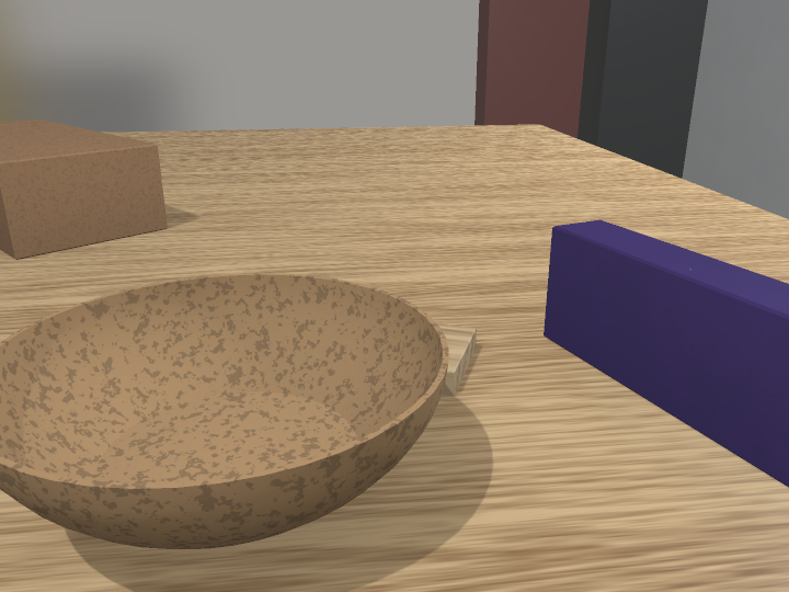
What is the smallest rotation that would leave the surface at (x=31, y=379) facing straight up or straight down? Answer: 64 deg
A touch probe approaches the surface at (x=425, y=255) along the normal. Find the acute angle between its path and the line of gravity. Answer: 0 deg
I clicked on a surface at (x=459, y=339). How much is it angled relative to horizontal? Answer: 0 deg
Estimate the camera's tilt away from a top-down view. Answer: 69 deg
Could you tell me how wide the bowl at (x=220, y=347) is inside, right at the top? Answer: 11.2 centimetres
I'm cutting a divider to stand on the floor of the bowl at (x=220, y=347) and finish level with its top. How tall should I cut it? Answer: 3.1 centimetres
